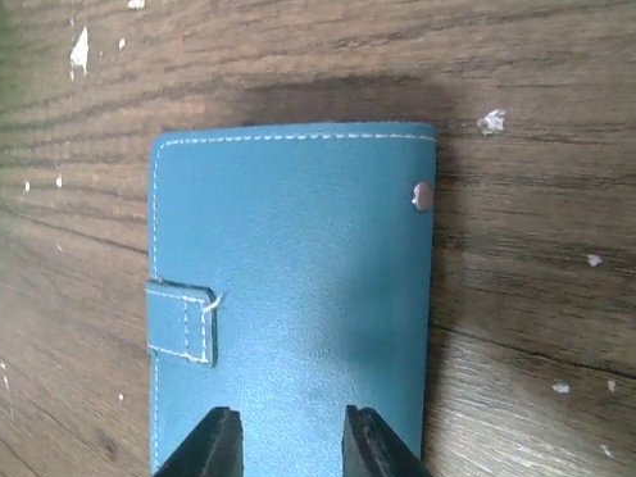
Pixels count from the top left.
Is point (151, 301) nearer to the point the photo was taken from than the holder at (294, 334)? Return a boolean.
False

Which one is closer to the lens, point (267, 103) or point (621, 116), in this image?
The nearer one is point (621, 116).

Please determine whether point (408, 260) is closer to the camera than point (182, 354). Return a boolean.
True

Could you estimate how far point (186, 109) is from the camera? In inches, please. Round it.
That's 7 inches.

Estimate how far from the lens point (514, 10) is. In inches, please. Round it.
It's about 4 inches away.

